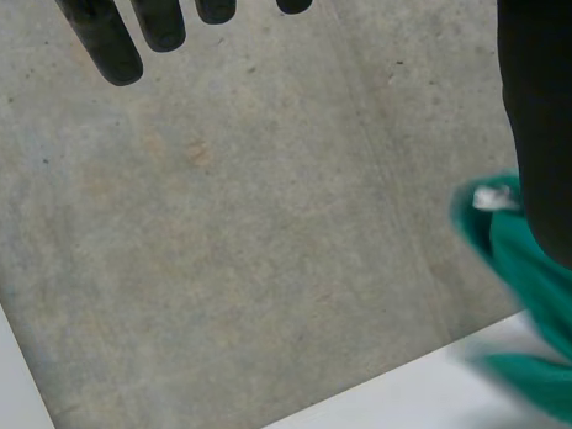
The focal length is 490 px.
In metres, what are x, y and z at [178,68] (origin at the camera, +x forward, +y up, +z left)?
(0.675, 0.205, 0.151)

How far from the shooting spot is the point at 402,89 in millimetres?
704

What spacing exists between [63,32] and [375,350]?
63.5 centimetres

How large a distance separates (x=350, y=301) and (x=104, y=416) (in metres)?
0.385

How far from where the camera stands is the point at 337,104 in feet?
2.288

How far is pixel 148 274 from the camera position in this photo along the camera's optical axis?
27.37 inches

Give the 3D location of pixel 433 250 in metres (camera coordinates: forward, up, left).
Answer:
(0.727, -0.055, -0.223)

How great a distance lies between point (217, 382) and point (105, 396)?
15.7 centimetres

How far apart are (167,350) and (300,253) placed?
0.234 meters

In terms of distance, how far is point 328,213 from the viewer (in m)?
0.709

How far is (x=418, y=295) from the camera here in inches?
28.75

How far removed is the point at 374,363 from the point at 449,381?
119 millimetres

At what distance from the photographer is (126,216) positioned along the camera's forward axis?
686 millimetres

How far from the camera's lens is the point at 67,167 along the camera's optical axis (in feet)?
2.214

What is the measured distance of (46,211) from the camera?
2.224 ft

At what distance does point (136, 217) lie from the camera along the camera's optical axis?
2.256 ft

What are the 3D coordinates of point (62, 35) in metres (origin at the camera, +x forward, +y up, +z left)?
(0.660, 0.246, 0.306)

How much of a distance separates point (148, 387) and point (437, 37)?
0.663m
